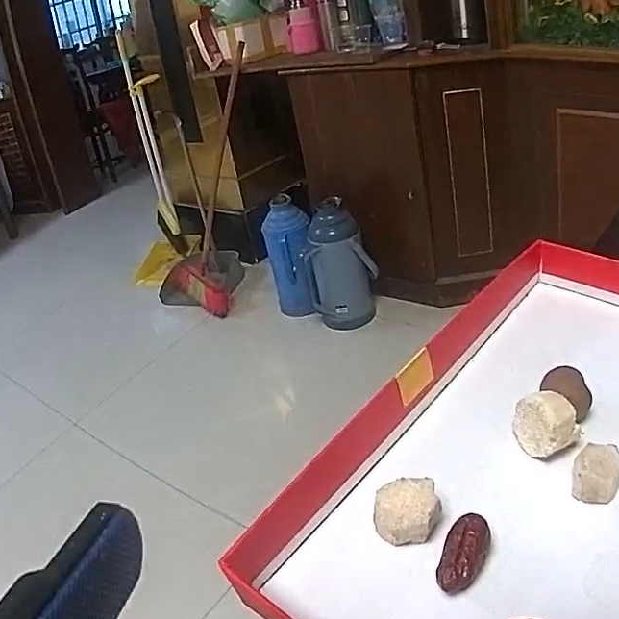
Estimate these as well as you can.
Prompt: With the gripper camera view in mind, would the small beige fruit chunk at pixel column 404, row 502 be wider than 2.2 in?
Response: No

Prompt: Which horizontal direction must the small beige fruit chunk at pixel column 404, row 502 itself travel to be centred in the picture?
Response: Left

